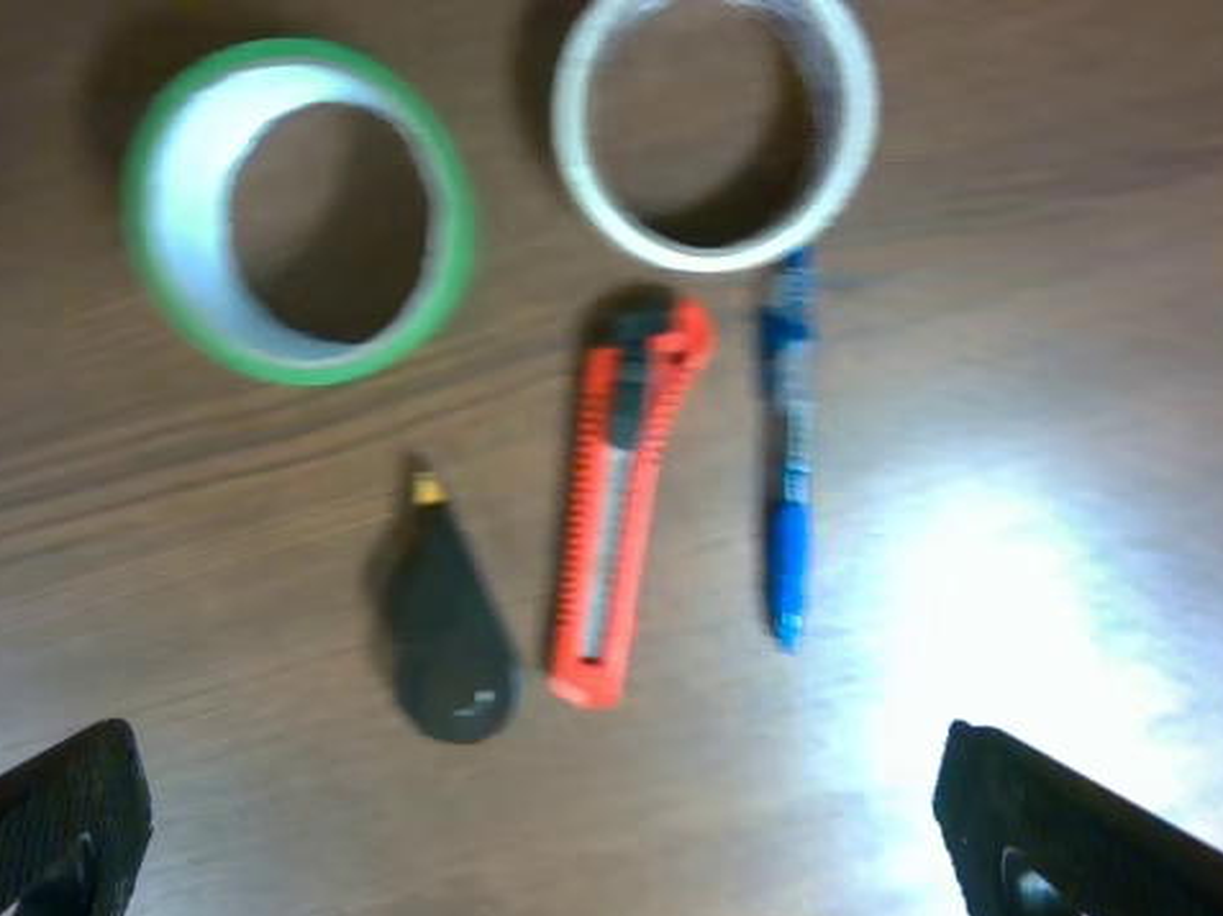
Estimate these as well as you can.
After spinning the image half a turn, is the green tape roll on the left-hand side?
No.
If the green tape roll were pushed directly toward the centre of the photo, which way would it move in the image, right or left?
Right.
